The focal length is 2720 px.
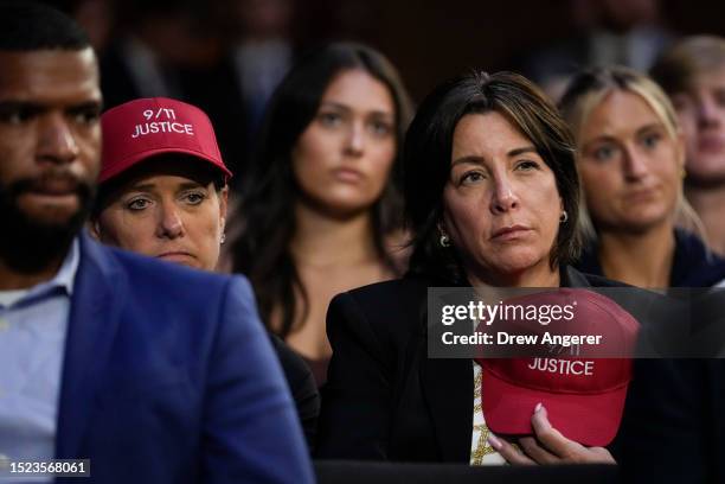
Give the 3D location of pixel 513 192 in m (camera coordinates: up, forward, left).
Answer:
(0.12, 6.55, -0.36)

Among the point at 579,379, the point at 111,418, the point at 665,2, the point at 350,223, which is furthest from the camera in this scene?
the point at 665,2

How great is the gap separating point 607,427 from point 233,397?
175 cm

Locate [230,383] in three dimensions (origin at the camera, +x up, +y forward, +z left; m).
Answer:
(-0.24, 4.53, 0.22)

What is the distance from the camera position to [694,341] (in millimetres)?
5215

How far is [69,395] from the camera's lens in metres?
4.39

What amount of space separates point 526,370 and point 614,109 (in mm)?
2497

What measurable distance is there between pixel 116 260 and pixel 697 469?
109cm

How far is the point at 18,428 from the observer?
14.5 feet

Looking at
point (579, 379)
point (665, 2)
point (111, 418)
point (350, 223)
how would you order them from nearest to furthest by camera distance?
point (111, 418)
point (579, 379)
point (350, 223)
point (665, 2)

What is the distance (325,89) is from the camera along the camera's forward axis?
9.10 metres

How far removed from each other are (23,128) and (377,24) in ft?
34.8

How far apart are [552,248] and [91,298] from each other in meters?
2.34

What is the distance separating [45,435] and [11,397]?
8 centimetres

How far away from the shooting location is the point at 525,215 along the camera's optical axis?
6551 millimetres

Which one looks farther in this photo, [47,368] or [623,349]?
[623,349]

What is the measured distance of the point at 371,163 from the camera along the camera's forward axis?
29.5 feet

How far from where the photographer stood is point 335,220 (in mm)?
9133

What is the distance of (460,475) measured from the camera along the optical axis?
16.5ft

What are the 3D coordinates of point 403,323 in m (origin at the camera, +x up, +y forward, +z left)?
(-0.19, 6.47, -0.10)

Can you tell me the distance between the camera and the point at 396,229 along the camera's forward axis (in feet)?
29.9

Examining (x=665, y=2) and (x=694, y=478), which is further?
(x=665, y=2)

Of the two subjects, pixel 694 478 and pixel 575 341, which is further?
pixel 575 341
